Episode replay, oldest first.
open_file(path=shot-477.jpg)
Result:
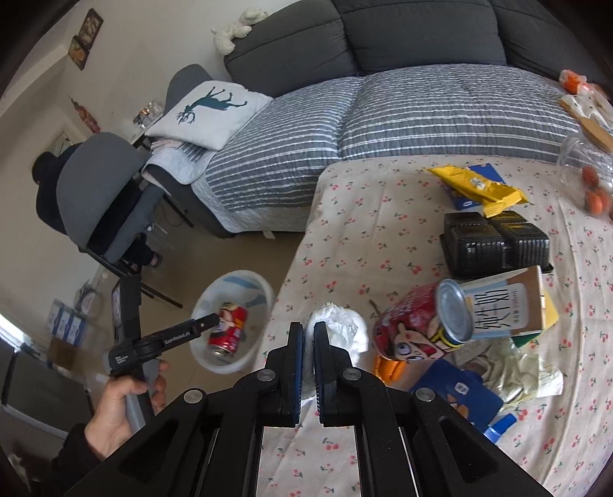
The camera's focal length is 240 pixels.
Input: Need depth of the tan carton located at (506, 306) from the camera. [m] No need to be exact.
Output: 0.13 metres
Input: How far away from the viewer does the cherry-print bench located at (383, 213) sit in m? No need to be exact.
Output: 0.33 metres
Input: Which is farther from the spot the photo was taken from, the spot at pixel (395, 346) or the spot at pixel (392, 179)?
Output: the spot at pixel (392, 179)
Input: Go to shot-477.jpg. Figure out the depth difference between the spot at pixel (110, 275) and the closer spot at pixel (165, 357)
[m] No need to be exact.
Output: 0.99 metres
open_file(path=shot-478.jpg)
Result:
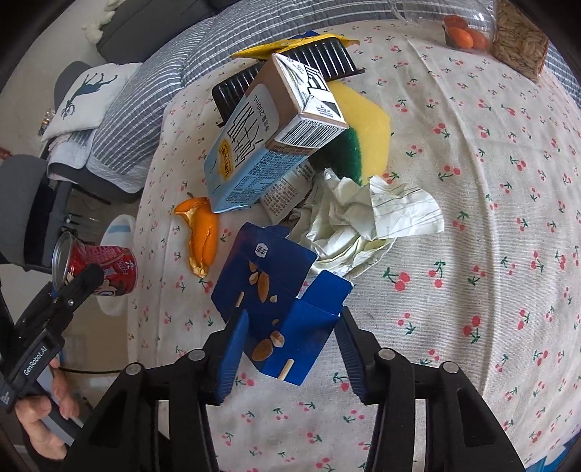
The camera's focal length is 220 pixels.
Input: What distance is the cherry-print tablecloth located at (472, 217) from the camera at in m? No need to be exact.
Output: 0.12 metres
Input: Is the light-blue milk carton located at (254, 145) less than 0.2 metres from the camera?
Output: yes
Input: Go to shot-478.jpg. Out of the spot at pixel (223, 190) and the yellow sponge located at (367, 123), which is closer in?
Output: the yellow sponge located at (367, 123)
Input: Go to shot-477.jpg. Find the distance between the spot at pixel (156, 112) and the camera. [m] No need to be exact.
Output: 1.27 metres
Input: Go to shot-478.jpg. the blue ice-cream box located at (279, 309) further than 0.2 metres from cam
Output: no
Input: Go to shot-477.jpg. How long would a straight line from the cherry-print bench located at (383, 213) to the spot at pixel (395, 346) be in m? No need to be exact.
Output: 0.21 metres
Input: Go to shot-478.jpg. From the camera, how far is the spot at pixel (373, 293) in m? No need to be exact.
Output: 0.14 metres
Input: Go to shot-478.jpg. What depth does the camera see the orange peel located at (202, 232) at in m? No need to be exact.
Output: 0.18 metres
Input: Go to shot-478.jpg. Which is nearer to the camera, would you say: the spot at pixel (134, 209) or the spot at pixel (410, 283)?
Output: the spot at pixel (410, 283)
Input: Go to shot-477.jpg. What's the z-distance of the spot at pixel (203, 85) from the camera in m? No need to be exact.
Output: 0.67 metres
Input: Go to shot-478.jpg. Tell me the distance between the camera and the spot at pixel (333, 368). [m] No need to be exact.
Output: 0.14 metres
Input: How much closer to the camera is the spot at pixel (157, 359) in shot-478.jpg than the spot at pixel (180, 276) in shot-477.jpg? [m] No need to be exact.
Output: 0.91 metres
